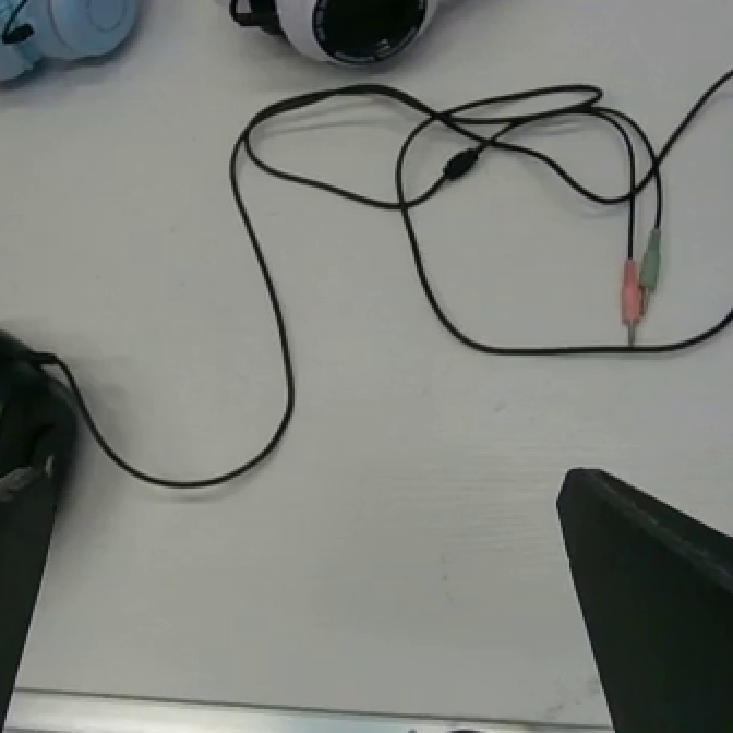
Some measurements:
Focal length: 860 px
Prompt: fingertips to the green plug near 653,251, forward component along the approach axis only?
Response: The axial distance from the jaws to the green plug near 653,251 is 246 mm.

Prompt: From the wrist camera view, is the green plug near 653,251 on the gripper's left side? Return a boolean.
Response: false

